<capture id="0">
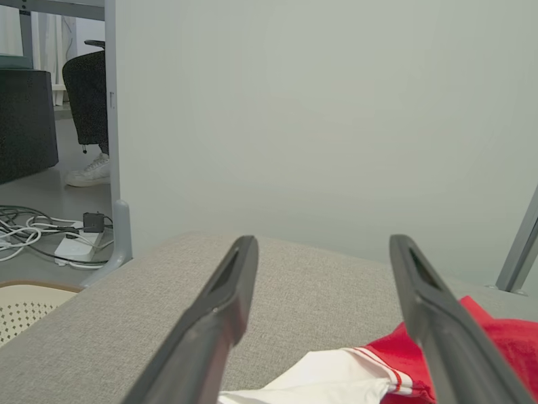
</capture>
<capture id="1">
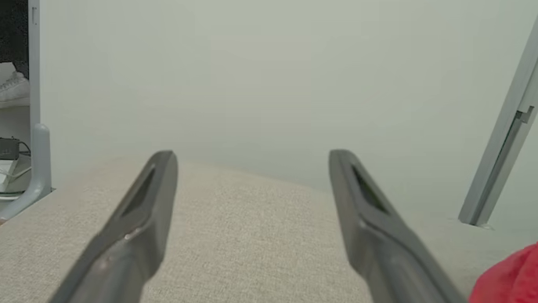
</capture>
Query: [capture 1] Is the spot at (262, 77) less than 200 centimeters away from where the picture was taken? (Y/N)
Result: Y
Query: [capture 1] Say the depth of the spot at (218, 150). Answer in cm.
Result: Close to 82 centimeters.
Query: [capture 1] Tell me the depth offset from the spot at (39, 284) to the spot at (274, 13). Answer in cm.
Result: It's 41 centimeters farther away.
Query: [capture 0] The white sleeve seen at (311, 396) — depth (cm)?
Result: It's 21 centimeters away.
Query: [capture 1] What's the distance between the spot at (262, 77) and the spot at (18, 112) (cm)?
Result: Approximately 128 centimeters.
